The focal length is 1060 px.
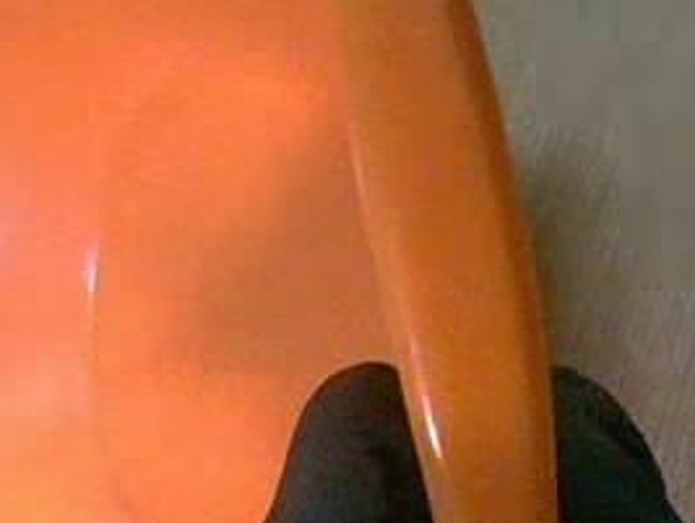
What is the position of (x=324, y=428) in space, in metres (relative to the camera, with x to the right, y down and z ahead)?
(-0.002, 0.012, 0.075)

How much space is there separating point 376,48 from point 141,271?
12.5 cm

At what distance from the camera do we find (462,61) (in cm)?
6.3

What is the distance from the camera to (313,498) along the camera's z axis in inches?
2.65

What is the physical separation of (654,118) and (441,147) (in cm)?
11.0

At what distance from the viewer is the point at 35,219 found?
19.0cm

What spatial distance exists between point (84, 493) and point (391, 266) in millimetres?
144

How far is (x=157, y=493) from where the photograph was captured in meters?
0.181

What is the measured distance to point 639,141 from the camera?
0.162 m

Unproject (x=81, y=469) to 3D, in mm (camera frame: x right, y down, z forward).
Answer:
(-48, 38, 190)

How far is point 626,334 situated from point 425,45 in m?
0.101

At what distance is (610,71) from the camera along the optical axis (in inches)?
6.69

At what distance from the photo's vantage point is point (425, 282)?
0.199ft

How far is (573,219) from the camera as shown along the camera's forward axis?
165mm

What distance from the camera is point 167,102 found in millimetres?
176

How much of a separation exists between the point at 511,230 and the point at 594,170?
10.8 centimetres

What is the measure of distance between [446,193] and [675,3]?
0.120m

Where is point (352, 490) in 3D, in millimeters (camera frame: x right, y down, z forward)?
(0, 15, 67)
